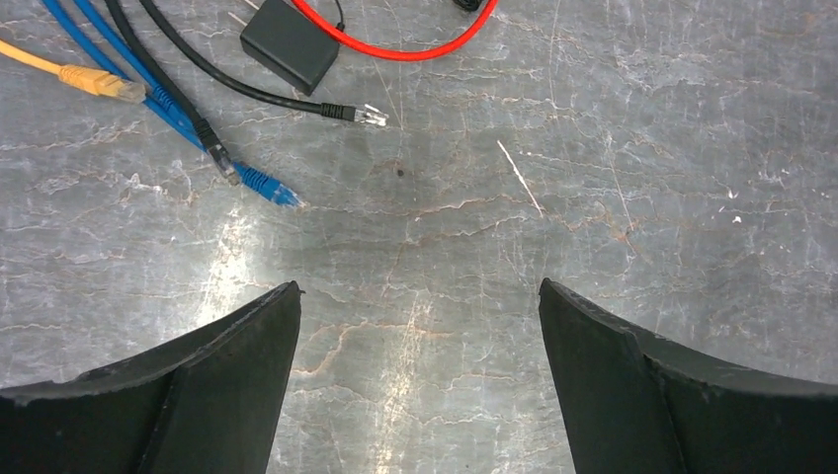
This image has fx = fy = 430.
Is the yellow plug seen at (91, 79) sitting left or right of the black power adapter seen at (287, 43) in the photo?
Left

gripper goes 200 mm forward, fingertips past the yellow plug? Return a boolean.
True

